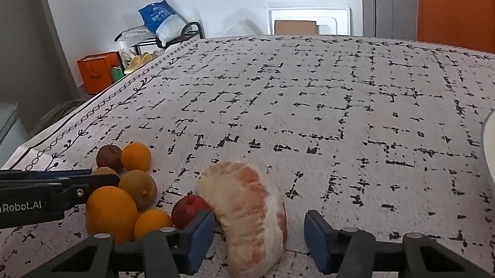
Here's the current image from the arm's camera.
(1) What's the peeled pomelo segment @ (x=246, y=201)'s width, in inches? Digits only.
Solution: 1.5
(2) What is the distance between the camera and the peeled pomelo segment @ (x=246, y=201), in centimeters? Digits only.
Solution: 17.0
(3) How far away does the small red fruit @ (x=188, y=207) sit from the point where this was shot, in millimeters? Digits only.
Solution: 170
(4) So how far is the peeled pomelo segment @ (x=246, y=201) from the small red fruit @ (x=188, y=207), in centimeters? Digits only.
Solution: 3.4
